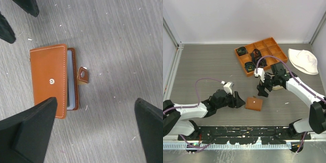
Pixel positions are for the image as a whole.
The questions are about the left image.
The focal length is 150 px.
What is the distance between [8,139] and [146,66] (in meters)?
0.21

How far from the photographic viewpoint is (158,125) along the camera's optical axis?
3.42 inches

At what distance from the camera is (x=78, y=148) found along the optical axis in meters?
0.26

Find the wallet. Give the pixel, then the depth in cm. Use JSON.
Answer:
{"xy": [48, 79], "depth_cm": 21.9}

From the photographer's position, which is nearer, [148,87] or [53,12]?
[148,87]

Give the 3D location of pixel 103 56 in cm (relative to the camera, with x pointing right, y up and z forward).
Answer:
(3.6, 4.0, 23.9)

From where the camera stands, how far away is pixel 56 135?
0.26 metres

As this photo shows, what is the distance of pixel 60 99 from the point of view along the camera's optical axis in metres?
0.21

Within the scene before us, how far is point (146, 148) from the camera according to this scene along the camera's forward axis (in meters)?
0.11

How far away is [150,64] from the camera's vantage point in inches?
8.91

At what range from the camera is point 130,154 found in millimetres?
239

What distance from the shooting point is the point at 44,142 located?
118mm

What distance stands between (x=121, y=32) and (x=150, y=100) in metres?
0.12

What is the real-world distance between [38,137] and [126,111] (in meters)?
0.17

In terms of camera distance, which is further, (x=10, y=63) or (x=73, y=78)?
(x=10, y=63)

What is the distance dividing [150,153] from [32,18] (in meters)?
0.26

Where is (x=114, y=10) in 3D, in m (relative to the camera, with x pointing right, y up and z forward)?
(0.054, 0.114, 0.232)

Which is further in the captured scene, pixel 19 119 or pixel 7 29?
pixel 7 29
